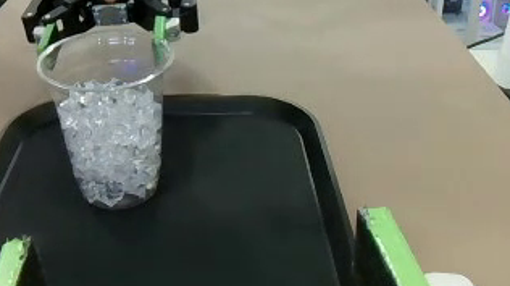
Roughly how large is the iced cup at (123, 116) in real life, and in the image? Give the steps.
Real size ≈ 12.7 cm
Edges: (93, 29), (151, 195)
Apparent size = √((151 − 93)² + (195 − 29)²) = 176 px
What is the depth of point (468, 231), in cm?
37.1
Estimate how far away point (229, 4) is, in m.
0.766
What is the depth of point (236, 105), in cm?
51.4
